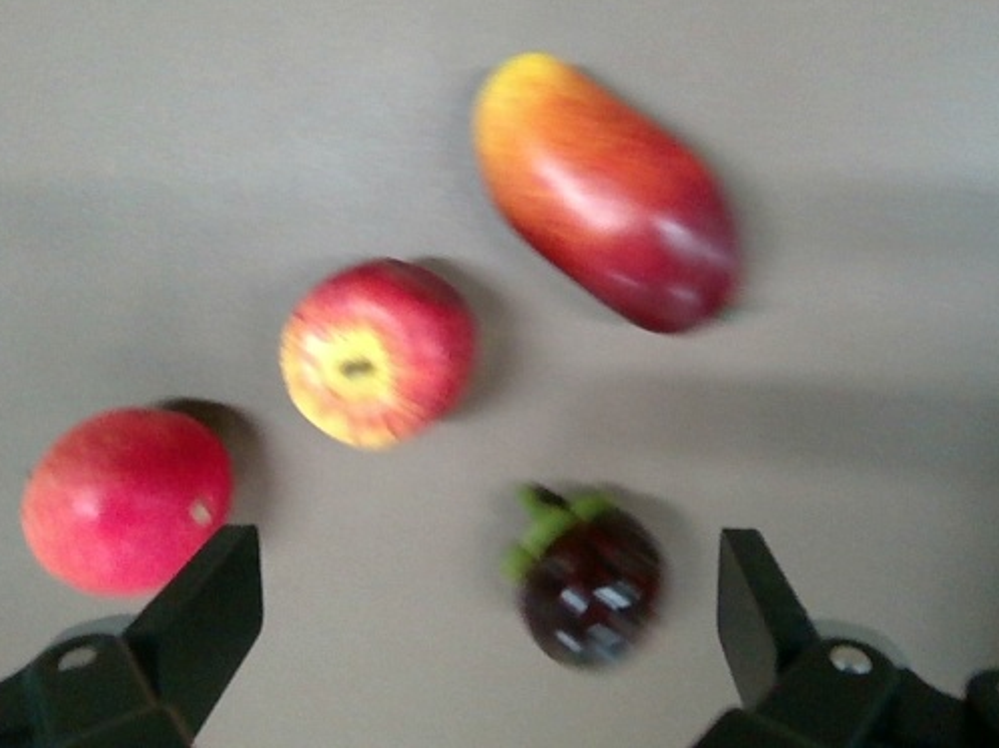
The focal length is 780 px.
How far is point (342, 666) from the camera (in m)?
0.366
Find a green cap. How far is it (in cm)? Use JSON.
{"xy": [544, 532], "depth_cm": 30.7}
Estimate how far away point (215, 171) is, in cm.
34.5
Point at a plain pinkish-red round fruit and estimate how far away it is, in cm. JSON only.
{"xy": [129, 500], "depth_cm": 30.2}
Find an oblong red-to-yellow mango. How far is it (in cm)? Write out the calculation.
Pixel: (602, 193)
Endpoints: (478, 94), (734, 293)
Size in the image = sqrt((734 - 478)^2 + (293 - 94)^2) = 324 px
Actual size: about 11.8 cm
Depth = focal length * actual size / size in the image = 780 * 11.8 / 324 = 28.4 cm
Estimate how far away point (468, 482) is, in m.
0.345
